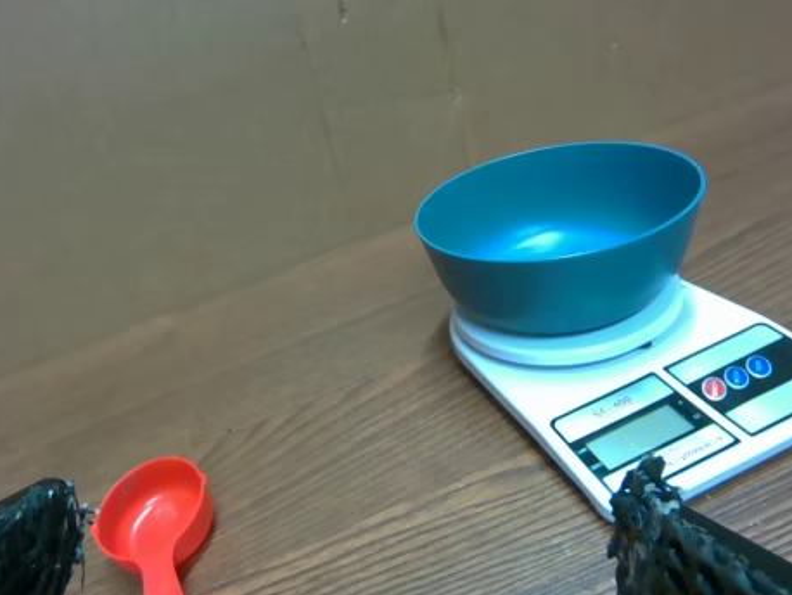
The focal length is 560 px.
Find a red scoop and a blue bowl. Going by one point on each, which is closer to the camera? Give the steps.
Red scoop: at (153, 518), depth ≈ 33.2 cm
Blue bowl: at (561, 232), depth ≈ 41.7 cm
Compare the depths: 33.2 < 41.7
Closer to the camera: red scoop
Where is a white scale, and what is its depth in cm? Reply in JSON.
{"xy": [689, 390], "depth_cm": 29.3}
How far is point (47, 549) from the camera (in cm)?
8.7
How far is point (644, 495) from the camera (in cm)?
9.0
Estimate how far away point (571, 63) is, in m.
0.618
